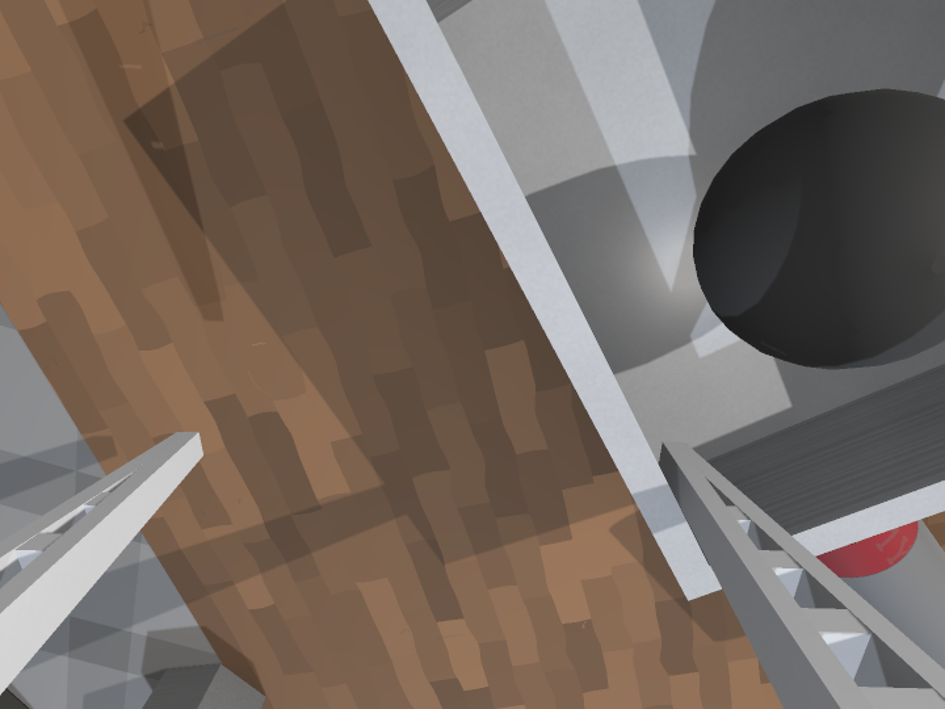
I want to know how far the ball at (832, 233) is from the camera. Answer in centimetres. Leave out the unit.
6.7
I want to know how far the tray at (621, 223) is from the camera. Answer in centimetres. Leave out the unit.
10.6
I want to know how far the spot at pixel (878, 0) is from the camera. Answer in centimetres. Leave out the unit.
9.0
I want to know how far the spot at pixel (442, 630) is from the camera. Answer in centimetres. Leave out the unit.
15.4
